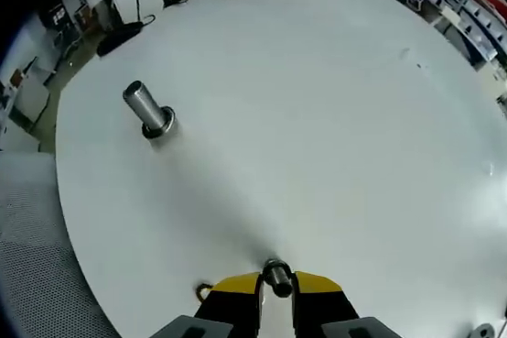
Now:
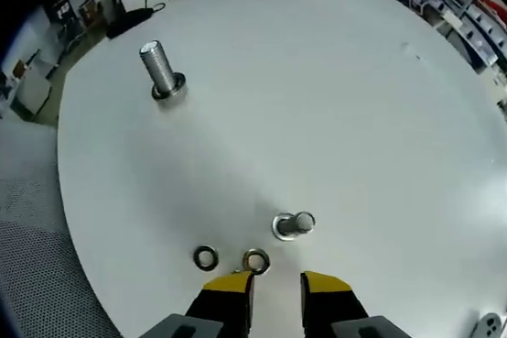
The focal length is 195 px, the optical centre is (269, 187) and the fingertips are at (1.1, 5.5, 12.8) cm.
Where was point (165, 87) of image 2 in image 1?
[154, 125]
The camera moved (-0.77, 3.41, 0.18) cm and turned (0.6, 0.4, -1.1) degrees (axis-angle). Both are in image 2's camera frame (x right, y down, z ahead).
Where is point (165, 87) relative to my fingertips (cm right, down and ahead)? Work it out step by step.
Match in image 1: (154, 125)
Lens distortion: too large to triangulate
Depth ≈ 13.4 cm
Right of the camera ≈ -9.1 cm
Down from the camera ≈ -8.7 cm
From the fingertips = (right, down, depth) − fingertips = (-9.1, -8.7, 13.4) − (1.1, 5.5, 12.8) = (-10.2, -14.2, 0.6) cm
Is that point where the fingertips would close? no
